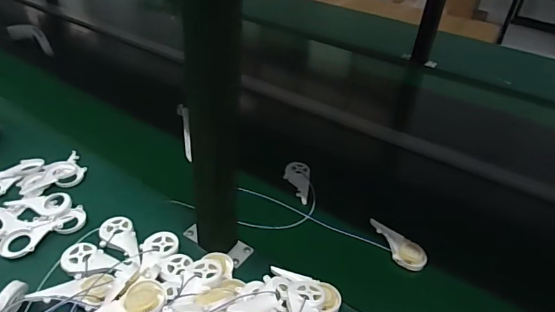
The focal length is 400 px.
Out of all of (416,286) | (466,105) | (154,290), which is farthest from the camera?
(466,105)

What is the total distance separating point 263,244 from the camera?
33.40 inches

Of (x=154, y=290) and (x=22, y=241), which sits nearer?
(x=154, y=290)

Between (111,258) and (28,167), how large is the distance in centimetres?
26.9

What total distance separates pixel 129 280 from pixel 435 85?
5.456 ft

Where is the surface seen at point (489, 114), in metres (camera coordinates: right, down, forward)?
(0.988, -0.192, 1.842)

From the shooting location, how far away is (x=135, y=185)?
0.647 metres

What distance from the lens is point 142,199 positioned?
61.7 cm

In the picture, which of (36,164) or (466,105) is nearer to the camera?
(36,164)

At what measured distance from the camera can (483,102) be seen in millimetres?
1799

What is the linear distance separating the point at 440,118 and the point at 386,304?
106.2cm

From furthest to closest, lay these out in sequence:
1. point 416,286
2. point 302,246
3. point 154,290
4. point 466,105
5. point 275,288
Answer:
1. point 466,105
2. point 416,286
3. point 302,246
4. point 275,288
5. point 154,290

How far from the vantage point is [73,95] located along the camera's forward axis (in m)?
0.978

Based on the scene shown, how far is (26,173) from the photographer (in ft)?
2.131

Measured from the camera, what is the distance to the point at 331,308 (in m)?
0.484

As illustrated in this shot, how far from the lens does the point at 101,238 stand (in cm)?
53.9

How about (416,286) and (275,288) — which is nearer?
(275,288)

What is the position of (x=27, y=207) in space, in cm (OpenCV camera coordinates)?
(-37.3, 7.7, 59.0)

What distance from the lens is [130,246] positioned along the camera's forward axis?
539 mm

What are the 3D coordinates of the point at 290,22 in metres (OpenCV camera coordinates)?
(0.071, -0.732, 2.176)

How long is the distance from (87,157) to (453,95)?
1.605 meters

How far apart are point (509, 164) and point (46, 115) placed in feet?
6.582

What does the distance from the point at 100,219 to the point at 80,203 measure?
48 mm
